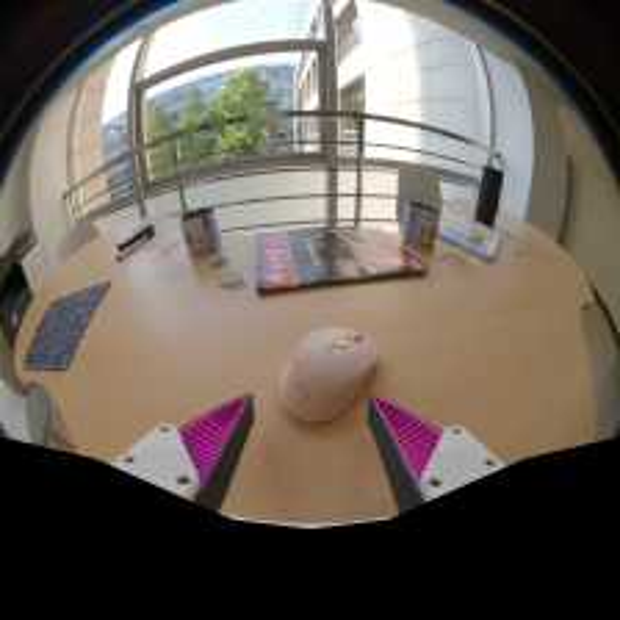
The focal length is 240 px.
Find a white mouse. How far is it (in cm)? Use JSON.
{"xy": [330, 366], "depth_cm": 20.4}
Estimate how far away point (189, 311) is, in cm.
31.8
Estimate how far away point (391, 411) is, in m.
0.126
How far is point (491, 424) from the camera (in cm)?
17.3
